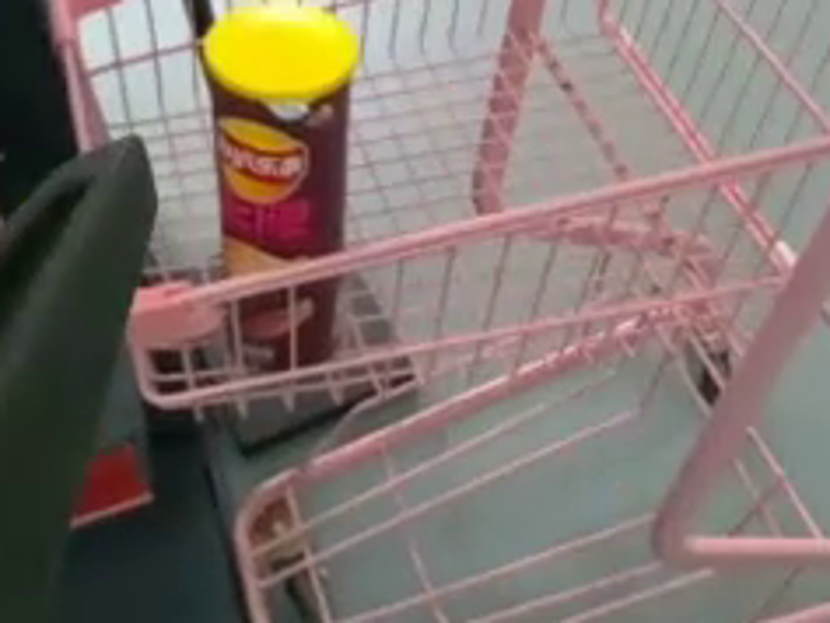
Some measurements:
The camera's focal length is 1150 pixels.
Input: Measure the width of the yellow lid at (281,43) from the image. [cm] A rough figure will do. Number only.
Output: 7
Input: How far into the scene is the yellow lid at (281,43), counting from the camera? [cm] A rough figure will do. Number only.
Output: 53
